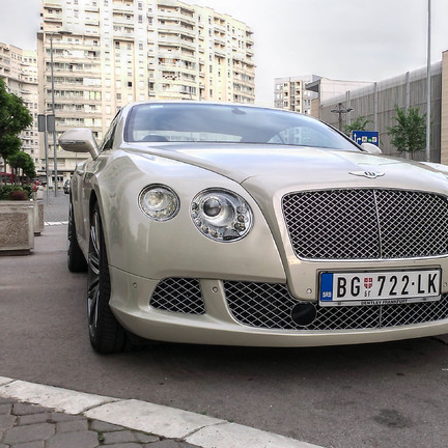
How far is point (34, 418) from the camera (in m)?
2.31
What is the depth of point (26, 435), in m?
2.18
